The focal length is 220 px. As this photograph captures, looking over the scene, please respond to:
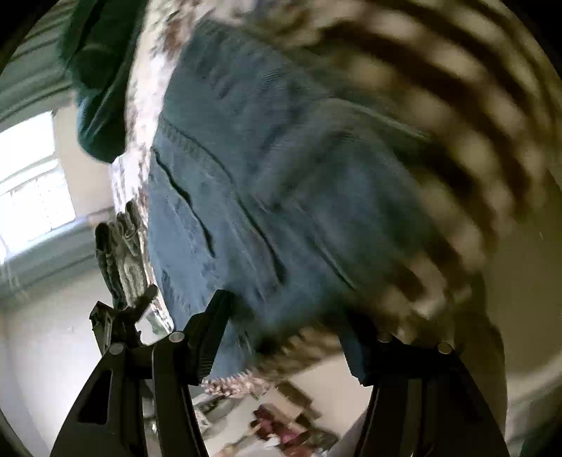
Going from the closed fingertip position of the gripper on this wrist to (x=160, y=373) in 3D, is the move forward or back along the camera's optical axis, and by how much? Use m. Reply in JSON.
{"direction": "back", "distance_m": 0.077}

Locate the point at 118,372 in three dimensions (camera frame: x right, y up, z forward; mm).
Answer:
(-57, -48, 49)

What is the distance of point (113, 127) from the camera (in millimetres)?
511

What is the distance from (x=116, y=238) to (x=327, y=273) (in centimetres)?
78.0

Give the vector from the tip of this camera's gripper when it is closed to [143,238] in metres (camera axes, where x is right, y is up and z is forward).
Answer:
(-0.467, 0.031, 0.507)

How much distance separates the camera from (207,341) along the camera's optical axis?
8.4 cm

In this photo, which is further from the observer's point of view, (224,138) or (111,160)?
(111,160)

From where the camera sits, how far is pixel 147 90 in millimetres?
319

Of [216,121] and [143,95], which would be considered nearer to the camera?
[216,121]

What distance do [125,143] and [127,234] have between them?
1.086 feet

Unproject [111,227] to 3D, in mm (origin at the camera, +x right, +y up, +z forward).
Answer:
(-590, 32, 596)

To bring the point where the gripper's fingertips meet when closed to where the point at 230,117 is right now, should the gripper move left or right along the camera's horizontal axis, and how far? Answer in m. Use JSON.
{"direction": "left", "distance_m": 0.027}

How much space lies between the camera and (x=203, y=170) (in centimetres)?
12.6

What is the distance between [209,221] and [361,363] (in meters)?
0.117

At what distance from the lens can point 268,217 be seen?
0.338ft

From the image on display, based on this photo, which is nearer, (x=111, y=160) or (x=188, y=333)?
(x=188, y=333)

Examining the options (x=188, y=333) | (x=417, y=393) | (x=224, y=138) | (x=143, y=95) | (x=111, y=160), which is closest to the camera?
(x=417, y=393)

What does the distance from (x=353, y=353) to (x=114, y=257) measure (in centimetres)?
80.9

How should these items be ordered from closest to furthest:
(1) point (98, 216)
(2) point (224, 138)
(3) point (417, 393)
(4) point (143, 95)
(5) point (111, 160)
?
(3) point (417, 393)
(2) point (224, 138)
(4) point (143, 95)
(5) point (111, 160)
(1) point (98, 216)

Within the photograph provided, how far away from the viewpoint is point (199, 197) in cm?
13.5

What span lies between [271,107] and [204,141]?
0.058 m

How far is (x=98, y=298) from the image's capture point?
1.772 meters

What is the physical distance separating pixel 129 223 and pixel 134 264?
0.483ft

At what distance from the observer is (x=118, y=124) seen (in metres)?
0.515

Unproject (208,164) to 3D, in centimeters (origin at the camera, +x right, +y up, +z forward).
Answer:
(-4.3, 4.4, 12.2)

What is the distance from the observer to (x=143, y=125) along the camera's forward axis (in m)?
0.378

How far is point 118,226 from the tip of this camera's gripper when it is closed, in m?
0.756
